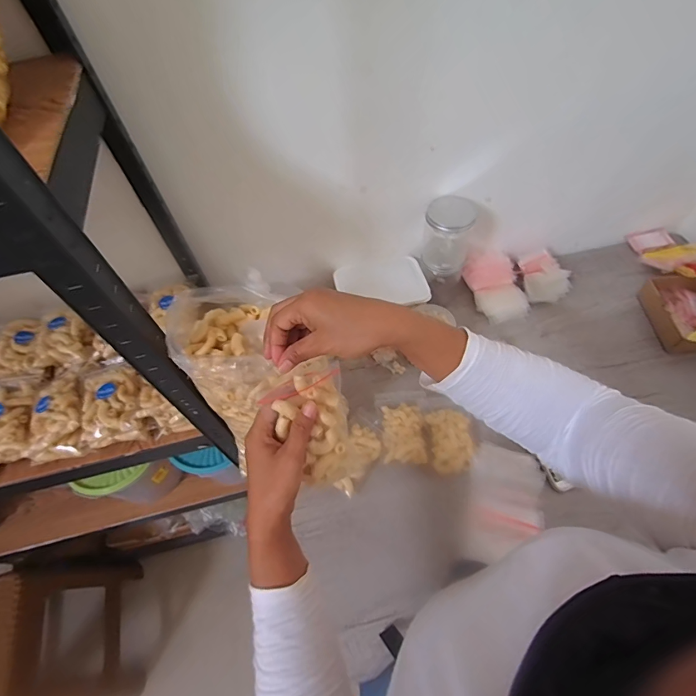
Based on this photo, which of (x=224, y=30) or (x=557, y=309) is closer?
(x=224, y=30)

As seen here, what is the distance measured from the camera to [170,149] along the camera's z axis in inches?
23.61

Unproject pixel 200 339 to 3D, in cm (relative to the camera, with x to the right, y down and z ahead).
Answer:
(-19.9, -1.1, 53.3)

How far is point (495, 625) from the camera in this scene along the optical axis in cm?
26.2

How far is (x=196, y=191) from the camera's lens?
0.654 m

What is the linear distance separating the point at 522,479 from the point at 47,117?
77.1 centimetres

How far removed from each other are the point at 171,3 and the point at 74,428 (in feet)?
1.943

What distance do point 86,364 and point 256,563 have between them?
513mm

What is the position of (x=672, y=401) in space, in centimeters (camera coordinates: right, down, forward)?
(63.5, 10.4, 77.4)

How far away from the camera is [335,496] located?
68.9cm

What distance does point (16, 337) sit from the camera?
68.2 centimetres

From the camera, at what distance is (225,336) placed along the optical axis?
53.8 centimetres

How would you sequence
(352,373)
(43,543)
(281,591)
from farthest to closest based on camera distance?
(43,543)
(352,373)
(281,591)

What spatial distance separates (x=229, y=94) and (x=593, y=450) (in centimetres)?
64.0

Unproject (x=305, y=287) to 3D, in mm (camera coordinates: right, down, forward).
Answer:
(-90, -131, 851)

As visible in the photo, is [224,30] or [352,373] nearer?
[224,30]

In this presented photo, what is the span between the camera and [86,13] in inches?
18.70

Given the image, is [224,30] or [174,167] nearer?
[224,30]

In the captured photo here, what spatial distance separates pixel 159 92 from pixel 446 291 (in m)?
0.662

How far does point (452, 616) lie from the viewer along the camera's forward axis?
11.41 inches

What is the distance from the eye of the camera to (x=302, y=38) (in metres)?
0.527

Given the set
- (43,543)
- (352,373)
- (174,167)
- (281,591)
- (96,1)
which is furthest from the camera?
(43,543)

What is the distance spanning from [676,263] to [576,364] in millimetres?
349
